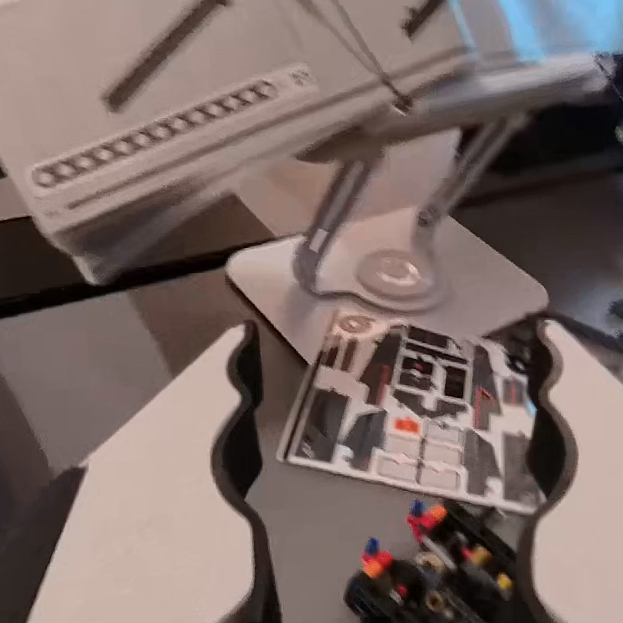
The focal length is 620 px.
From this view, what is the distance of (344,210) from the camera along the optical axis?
1.330 feet

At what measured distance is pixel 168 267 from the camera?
1.630 ft

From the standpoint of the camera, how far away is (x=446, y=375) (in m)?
0.416

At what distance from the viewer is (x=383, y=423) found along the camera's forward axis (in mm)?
377

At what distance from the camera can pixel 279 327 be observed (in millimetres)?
440

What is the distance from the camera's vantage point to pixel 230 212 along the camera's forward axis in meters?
0.562
